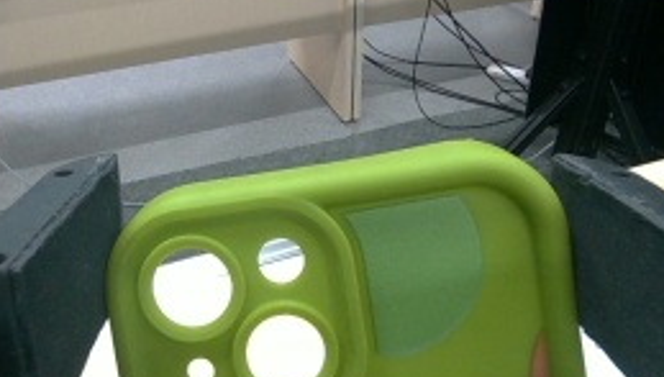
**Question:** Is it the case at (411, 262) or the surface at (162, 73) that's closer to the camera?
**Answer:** Should be the case at (411, 262).

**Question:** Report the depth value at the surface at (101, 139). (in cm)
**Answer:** 177.2 centimeters from the camera.

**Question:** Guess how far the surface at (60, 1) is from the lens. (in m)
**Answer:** Roughly 1.305 meters.

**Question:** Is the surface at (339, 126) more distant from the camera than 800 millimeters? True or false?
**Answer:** true

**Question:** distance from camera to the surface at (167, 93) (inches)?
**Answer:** 80.1 inches.

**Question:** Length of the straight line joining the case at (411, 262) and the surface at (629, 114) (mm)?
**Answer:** 1504 millimeters or so.

